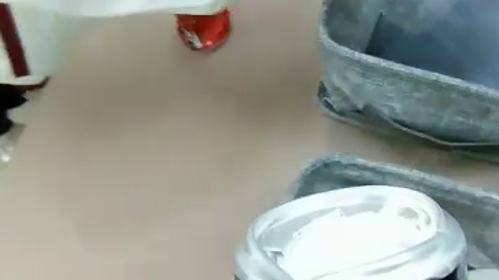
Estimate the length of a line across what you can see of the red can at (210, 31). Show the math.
Real size ≈ 5.5 cm
Opposite edges: (179, 35), (230, 29)
Size in the image = √((230 − 179)² + (35 − 29)²) = 51 px
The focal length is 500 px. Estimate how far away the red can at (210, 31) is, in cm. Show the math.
Distance from the camera = focal length × real size / size in the image = 500 × 5.5 / 51 = 53.9 cm
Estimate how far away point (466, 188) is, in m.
0.32
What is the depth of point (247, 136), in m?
0.47
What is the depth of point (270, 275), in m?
0.10
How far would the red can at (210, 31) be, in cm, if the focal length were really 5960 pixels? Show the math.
Distance from the camera = focal length × real size / size in the image = 5960 × 5.5 / 51 = 642.7 cm
